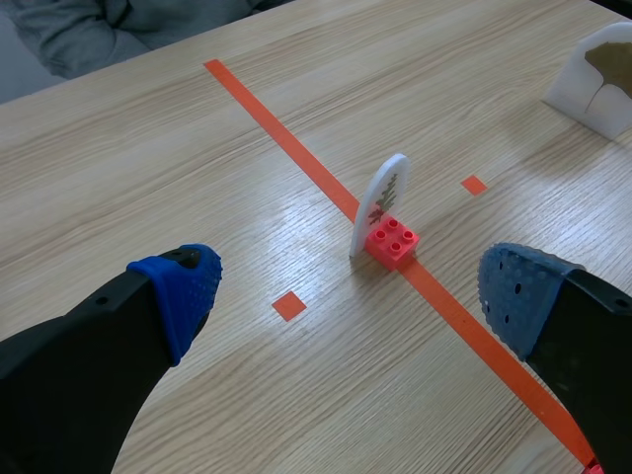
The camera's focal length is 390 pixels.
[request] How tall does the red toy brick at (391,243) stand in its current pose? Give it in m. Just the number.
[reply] 0.025
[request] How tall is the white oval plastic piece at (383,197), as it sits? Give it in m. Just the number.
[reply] 0.093
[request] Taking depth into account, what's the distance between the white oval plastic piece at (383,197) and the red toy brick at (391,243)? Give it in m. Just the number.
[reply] 0.043
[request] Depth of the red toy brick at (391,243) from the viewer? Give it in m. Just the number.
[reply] 0.311
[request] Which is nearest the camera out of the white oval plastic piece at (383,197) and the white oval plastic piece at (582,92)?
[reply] white oval plastic piece at (383,197)
